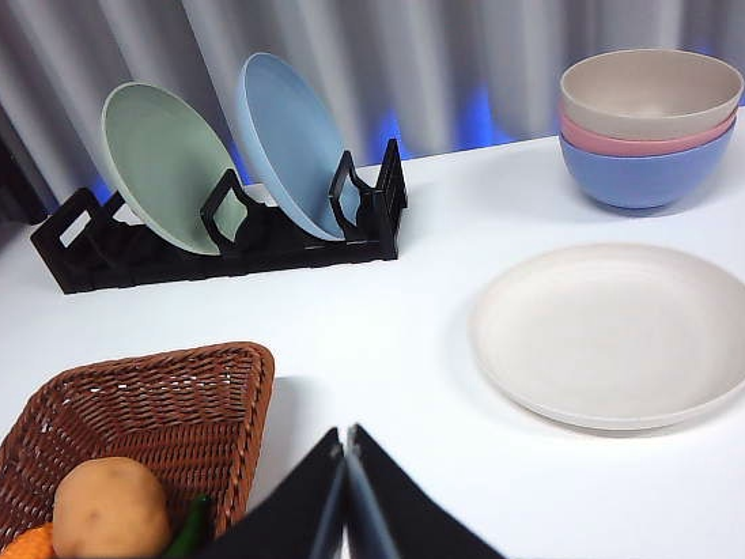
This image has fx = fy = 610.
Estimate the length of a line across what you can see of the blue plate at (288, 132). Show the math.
Real size ≈ 18.7 cm
Edges: (252, 56), (336, 240)
Size in pixels = √((336 − 252)² + (240 − 56)²) = 202 px
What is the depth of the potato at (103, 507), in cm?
35.5
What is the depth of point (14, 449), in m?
0.431
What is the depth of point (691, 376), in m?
0.416
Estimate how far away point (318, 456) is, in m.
0.112
